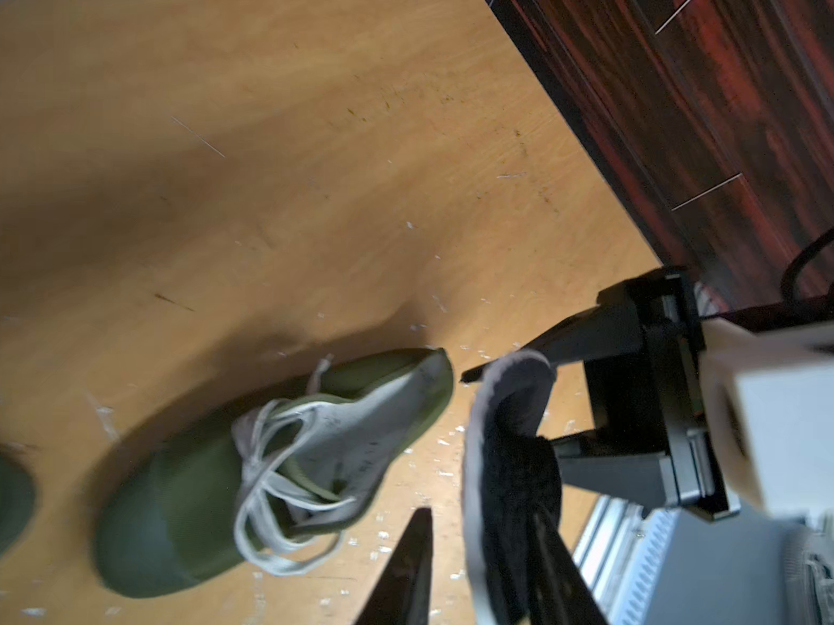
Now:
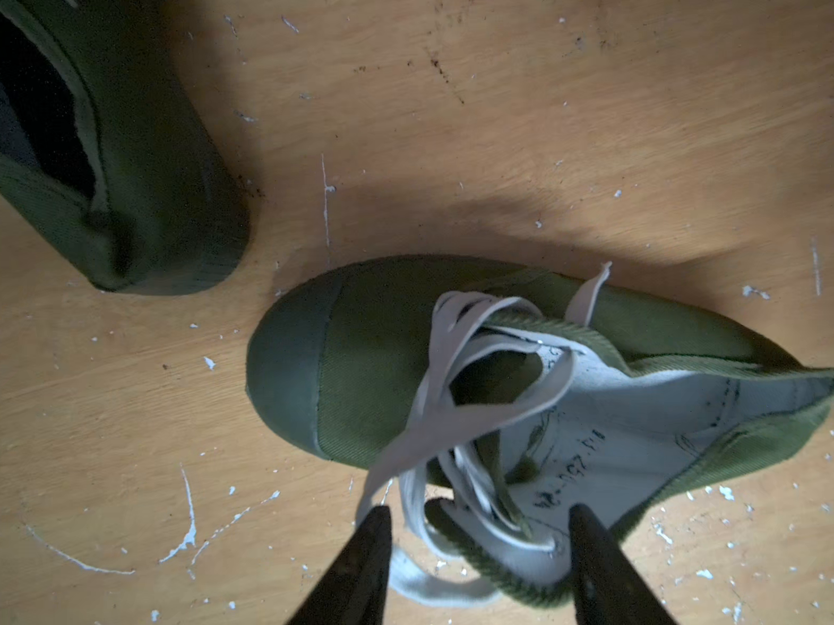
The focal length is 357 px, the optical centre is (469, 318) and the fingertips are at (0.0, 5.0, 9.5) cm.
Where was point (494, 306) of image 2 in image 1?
[264, 410]
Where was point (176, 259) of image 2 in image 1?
out of view
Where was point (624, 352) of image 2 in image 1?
[345, 393]
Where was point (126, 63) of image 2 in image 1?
out of view
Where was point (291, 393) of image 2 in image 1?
[150, 560]
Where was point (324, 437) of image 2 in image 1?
[193, 568]
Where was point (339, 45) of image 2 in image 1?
[71, 313]
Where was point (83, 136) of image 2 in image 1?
out of view
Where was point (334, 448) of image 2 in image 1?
[203, 569]
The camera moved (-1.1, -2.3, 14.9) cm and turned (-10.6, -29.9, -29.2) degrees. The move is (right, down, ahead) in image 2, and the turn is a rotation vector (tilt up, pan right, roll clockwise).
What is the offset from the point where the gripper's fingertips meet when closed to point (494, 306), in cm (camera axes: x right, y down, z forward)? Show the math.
Same point in image 1: (264, 410)
Lens distortion: small, but non-square pixels can throw off triangulation
Depth by eye ≈ 12.6 cm
Right of the camera = (x − centre x) × depth ÷ focal length = (494 − 469) × 12.6 ÷ 357 = 0.9 cm
Down from the camera = (y − centre y) × depth ÷ focal length = (306 − 318) × 12.6 ÷ 357 = -0.4 cm
Offset = (right, down, depth) − fingertips = (0.9, -0.4, 12.6) − (0.0, 5.0, 9.5) = (0.9, -5.4, 3.1) cm
Is that point where the fingertips would close? no
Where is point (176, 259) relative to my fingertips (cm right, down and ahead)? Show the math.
Same point in image 1: out of view, so can't triangulate
Depth by eye ≈ 15.4 cm
Right of the camera ≈ -12.7 cm
Down from the camera ≈ -2.4 cm
Offset = (right, down, depth) − fingertips = (-12.7, -2.4, 15.4) − (0.0, 5.0, 9.5) = (-12.7, -7.4, 5.9) cm
Is that point where the fingertips would close? no
